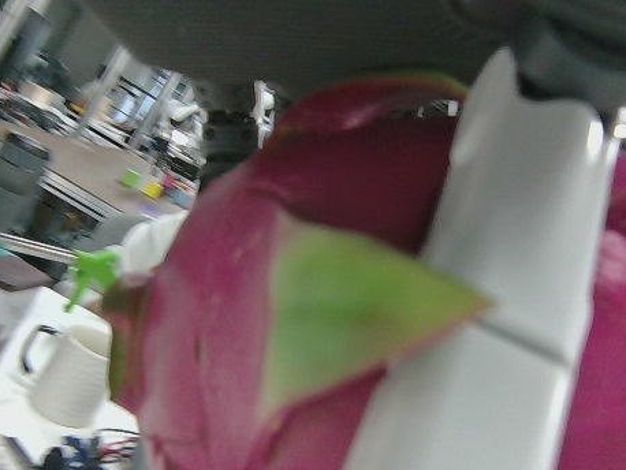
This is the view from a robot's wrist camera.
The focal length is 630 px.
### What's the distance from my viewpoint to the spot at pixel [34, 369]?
Maybe 0.773 metres.

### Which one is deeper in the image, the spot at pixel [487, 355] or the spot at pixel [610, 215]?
The spot at pixel [610, 215] is deeper.

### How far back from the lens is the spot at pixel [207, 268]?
About 0.100 metres.

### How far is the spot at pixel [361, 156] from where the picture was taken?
The depth is 0.091 metres.

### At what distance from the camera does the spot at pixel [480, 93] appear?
0.079 metres or so.

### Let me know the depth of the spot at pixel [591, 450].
About 0.083 metres from the camera.

